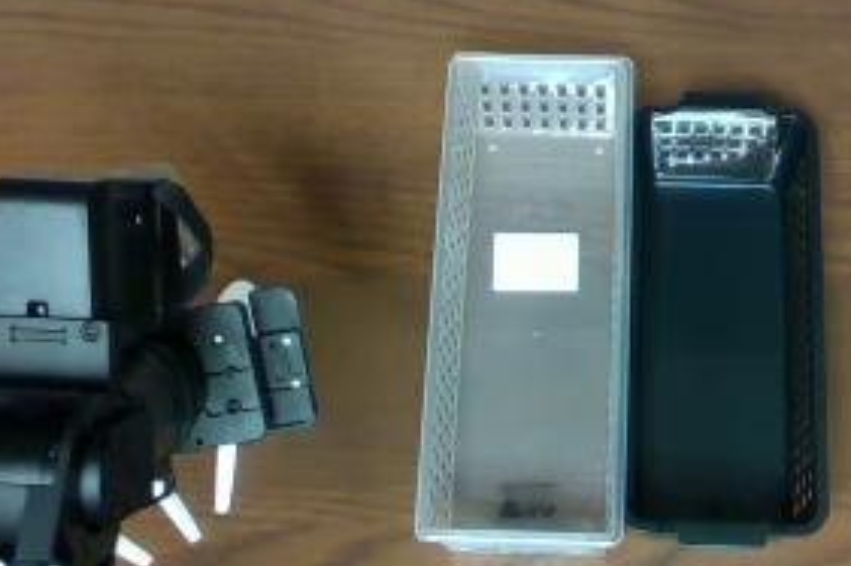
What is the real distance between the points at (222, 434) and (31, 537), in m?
0.197
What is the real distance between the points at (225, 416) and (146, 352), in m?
0.069
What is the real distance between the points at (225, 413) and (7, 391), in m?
0.171
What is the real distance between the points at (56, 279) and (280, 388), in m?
0.168
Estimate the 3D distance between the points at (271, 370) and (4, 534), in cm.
22.0
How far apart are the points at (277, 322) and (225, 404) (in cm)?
4.7
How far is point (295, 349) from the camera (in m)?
0.647
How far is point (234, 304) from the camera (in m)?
0.622
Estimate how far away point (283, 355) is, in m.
0.647
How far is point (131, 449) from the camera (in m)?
0.485
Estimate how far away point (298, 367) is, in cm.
64.8
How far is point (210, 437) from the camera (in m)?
0.632
